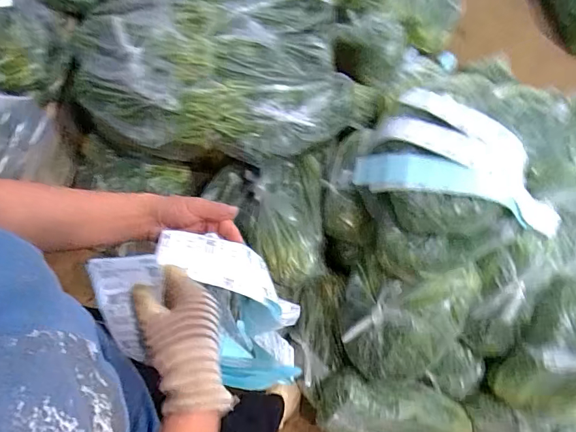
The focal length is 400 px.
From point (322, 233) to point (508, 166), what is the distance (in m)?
0.518

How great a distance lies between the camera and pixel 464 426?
1094mm

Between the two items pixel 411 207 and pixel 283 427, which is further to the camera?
pixel 283 427

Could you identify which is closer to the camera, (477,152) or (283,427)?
(477,152)

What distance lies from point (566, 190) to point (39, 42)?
1508 millimetres

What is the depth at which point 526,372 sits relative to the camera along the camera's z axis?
1.048m

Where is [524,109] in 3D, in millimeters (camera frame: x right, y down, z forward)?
(708, -320, 1191)

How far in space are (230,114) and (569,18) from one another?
1.632m

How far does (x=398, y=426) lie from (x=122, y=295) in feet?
2.924

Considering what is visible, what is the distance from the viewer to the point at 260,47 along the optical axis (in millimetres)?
1111

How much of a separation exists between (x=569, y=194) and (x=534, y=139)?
18.5 cm

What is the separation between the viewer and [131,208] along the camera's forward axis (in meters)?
0.463

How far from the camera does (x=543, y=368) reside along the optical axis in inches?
40.25

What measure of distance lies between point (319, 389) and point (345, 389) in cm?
8.1

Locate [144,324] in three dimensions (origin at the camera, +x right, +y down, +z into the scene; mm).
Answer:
(-131, 99, 360)

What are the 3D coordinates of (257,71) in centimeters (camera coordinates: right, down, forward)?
(-8.2, -39.2, 107.5)

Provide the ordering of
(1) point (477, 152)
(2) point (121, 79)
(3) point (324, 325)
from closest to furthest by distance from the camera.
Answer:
1. (1) point (477, 152)
2. (2) point (121, 79)
3. (3) point (324, 325)

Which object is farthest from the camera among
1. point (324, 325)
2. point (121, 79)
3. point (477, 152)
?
point (324, 325)

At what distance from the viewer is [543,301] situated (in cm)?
102.2

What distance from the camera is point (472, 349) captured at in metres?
1.073

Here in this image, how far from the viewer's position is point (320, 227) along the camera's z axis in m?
1.197

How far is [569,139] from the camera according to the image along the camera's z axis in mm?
1194
